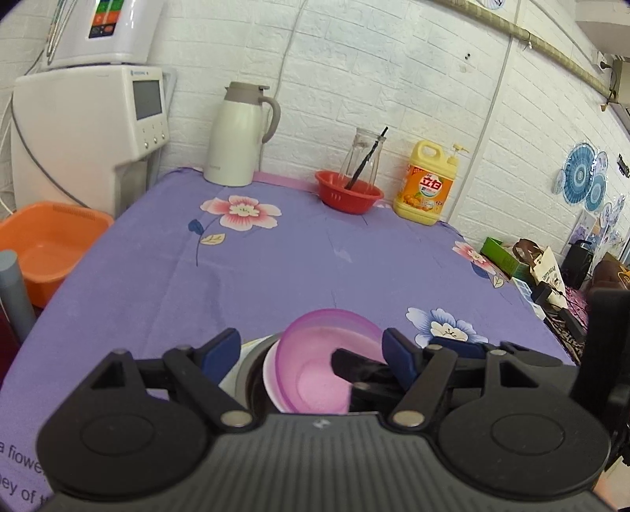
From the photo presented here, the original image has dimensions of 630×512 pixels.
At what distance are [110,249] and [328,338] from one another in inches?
13.12

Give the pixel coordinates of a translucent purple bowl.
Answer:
(319,362)

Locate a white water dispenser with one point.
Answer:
(91, 126)

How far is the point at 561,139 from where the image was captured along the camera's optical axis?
0.842 m

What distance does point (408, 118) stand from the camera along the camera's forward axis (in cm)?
77.1

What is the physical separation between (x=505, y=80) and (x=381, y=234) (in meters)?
0.736

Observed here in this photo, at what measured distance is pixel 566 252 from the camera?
118.1cm

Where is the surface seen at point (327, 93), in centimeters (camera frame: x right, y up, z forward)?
(0.8, 46.1, 70.8)

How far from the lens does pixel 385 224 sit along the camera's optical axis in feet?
2.379

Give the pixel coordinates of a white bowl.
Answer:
[270, 372]

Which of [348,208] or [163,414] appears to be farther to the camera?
[348,208]

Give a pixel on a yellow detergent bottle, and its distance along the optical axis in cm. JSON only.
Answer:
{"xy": [429, 185], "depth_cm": 77.3}

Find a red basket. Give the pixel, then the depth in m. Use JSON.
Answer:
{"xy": [349, 193], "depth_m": 0.664}

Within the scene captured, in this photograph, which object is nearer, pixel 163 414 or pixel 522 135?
pixel 163 414

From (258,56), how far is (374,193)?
495 millimetres

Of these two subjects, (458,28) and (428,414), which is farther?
(458,28)

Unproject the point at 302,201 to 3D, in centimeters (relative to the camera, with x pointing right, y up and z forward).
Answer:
(-5.5, 14.8, 70.2)

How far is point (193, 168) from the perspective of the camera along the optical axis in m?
0.709

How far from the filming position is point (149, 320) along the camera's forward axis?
269 millimetres

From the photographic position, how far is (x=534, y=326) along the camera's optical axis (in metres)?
0.488

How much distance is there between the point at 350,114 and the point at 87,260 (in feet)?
2.371

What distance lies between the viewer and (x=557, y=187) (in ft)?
3.154

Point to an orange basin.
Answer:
(47, 244)
